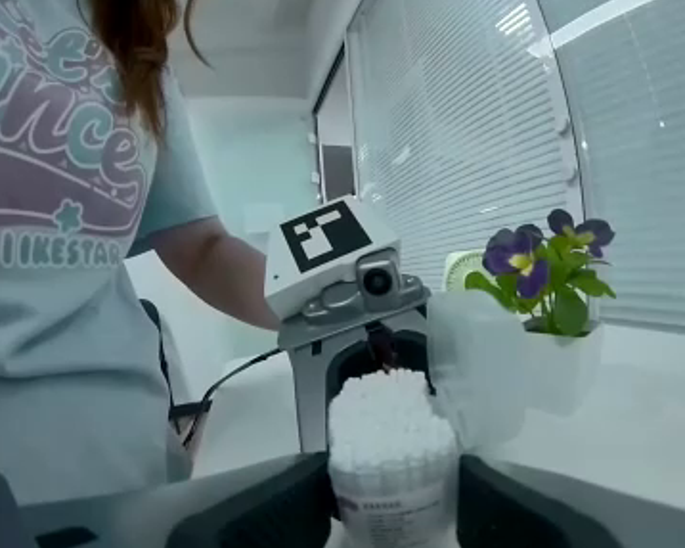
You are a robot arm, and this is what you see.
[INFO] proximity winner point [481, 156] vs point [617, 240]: Point [617, 240].
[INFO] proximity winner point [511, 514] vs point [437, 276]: Point [511, 514].
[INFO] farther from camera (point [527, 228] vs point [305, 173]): Point [305, 173].
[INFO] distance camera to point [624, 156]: 34 centimetres.
